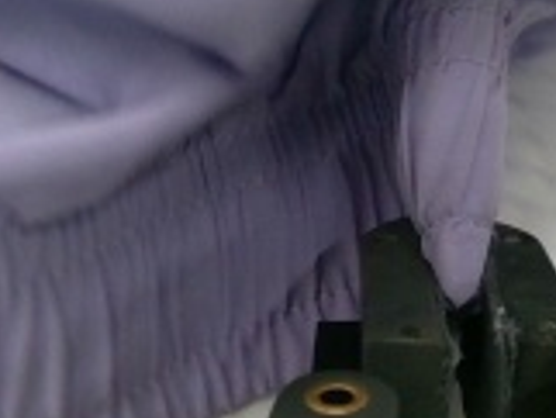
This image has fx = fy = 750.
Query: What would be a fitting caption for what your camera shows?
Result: Gripper pinching gathered lilac fabric
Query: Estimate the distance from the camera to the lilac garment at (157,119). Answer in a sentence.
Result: The lilac garment at (157,119) sits 11.2 centimetres from the camera.
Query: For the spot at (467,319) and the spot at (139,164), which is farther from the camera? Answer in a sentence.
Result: Of the spot at (467,319) and the spot at (139,164), the one with the larger depth is the spot at (139,164).
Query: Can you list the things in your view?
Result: I can see gathered purple fabric, a dark gripper with a brass-coloured ring, and a pale surface behind.
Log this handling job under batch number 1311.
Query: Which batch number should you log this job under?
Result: The job should be logged under batch number 1311.
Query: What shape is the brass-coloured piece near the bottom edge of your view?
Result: A round ring
